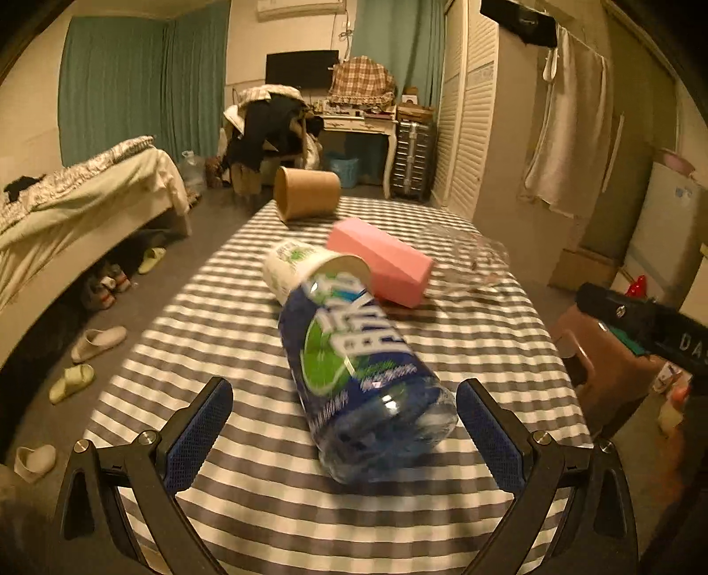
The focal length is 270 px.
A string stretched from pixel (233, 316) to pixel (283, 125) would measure 150.3 cm.
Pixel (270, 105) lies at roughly 124.1 cm from the camera.
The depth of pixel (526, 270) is 125.9 cm.
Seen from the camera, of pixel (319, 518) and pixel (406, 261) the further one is pixel (406, 261).
